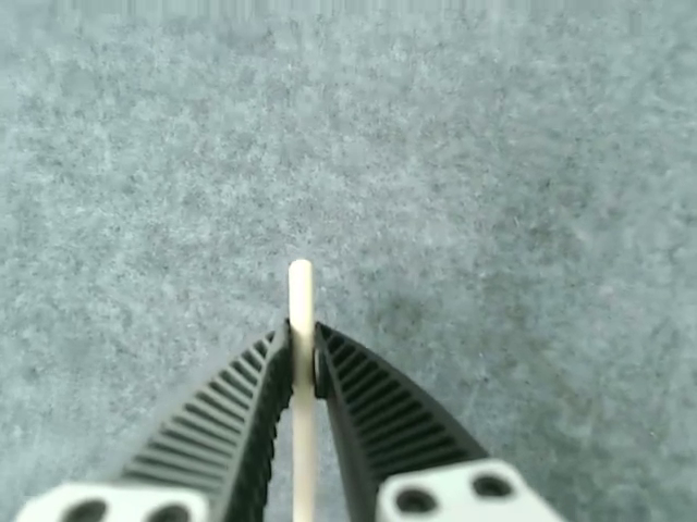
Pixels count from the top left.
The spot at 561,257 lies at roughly 19.8 cm from the camera.
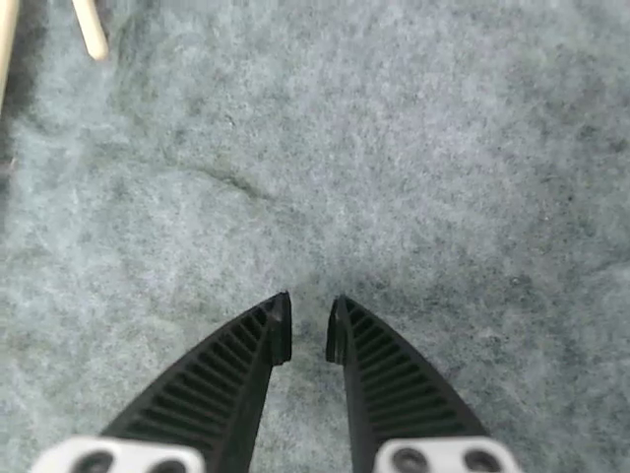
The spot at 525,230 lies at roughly 13.5 cm from the camera.
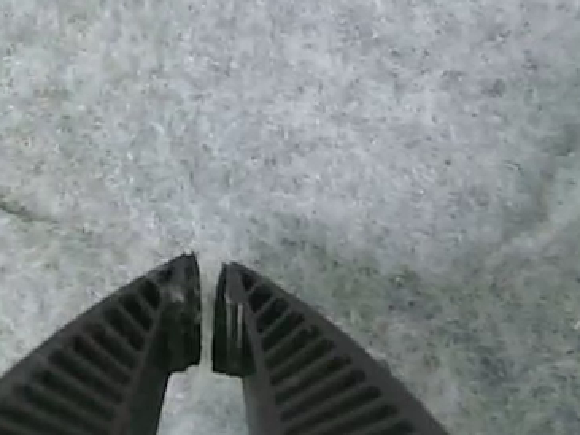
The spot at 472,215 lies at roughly 16.3 cm from the camera.
